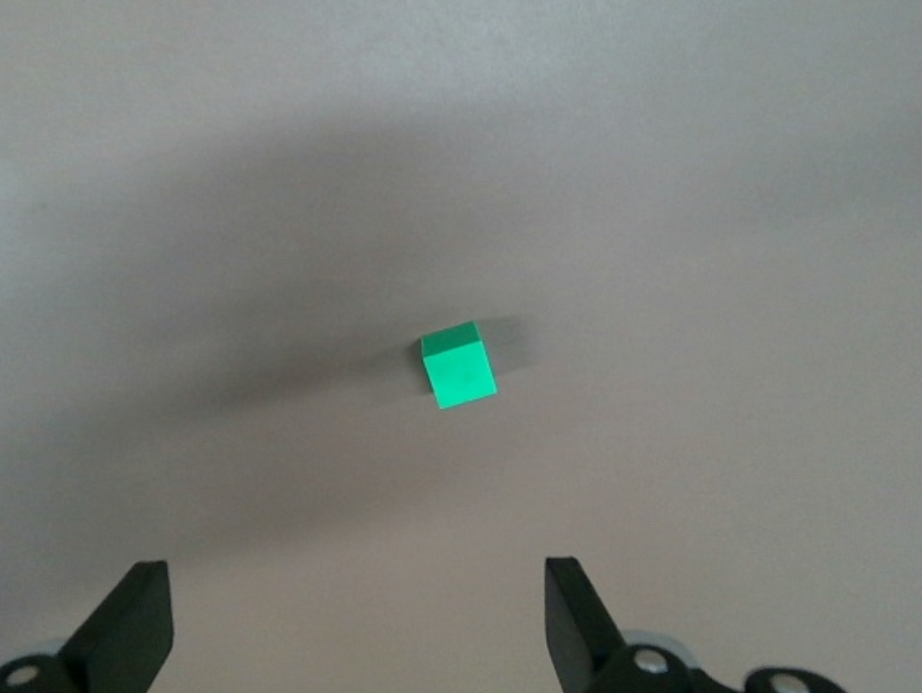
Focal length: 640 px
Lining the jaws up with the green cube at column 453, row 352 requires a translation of 1.7 inches to the right and 1.1 inches up.
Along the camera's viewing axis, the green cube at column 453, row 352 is 14.6 inches out.
